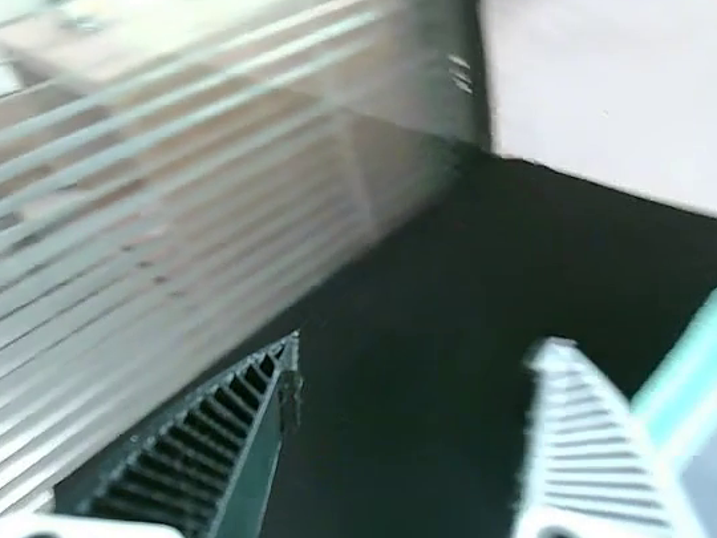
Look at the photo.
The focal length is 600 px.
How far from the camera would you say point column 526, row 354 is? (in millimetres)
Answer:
471 millimetres
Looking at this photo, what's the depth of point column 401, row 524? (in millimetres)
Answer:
402 millimetres
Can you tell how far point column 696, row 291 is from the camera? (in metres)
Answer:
0.479 metres
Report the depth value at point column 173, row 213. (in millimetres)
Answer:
519 millimetres
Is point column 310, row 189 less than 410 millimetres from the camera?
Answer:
No
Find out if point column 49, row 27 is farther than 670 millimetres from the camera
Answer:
No
